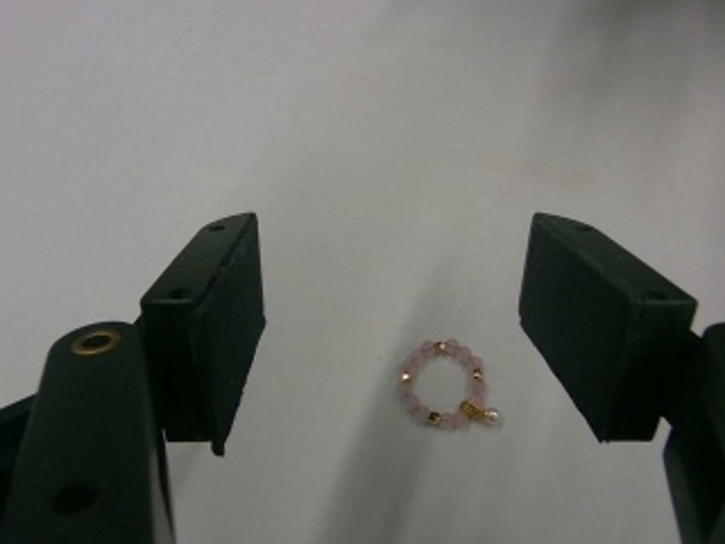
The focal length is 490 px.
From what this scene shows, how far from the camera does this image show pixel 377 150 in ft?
0.648

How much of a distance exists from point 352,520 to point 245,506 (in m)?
0.030

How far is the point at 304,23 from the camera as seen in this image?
0.770 feet

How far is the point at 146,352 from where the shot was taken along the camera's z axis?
75 mm

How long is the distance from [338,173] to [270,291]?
2.18 inches

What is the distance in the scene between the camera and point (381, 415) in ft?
0.488

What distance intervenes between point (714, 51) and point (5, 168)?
31.0cm

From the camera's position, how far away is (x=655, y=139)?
19.8 centimetres

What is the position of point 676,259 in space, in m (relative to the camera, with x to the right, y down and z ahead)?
(0.110, -0.004, 0.173)

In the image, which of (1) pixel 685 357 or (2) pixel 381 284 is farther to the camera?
(2) pixel 381 284

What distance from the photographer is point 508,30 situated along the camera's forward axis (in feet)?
0.756

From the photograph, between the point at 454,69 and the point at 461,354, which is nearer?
the point at 461,354

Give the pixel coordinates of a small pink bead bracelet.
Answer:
[451,384]

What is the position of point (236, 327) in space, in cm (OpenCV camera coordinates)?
(-2.3, 1.0, 9.1)

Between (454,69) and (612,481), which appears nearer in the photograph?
(612,481)

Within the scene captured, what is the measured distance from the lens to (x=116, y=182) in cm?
19.2

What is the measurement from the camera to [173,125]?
206 mm

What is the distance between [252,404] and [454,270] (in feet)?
0.263
